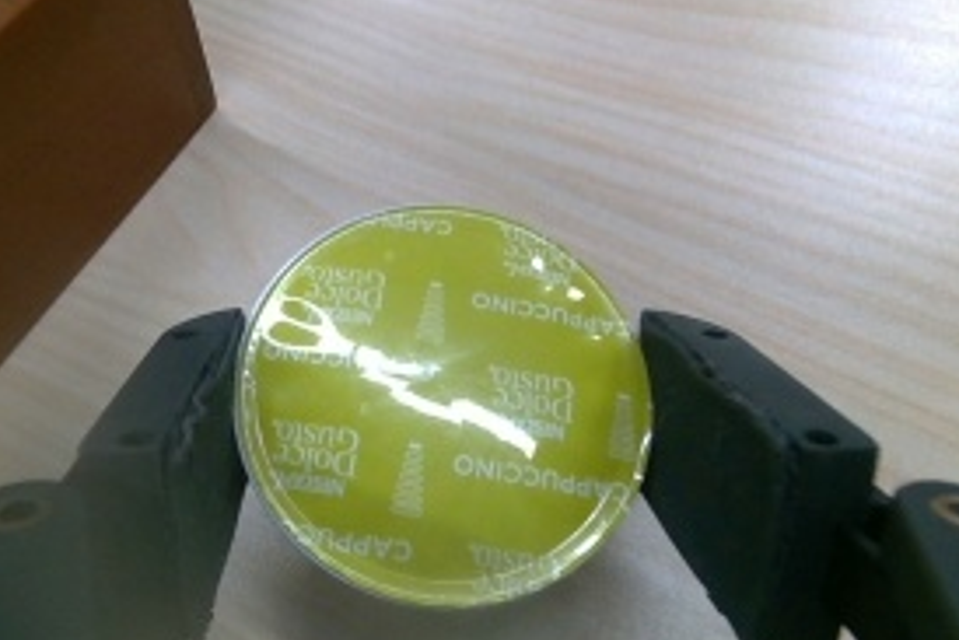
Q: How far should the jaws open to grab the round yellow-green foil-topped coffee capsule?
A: Approximately 1.9 inches.
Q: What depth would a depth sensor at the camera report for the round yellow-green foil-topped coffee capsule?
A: Approximately 3.4 inches.
